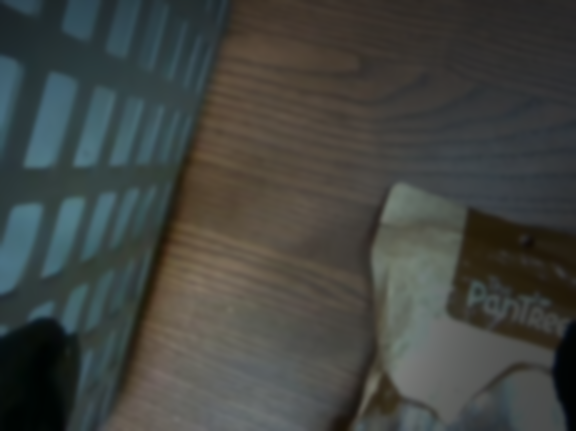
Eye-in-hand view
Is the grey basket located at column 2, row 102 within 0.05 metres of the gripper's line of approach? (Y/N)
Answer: N.
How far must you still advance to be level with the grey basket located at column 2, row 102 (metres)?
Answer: About 0.039 metres, forward only.
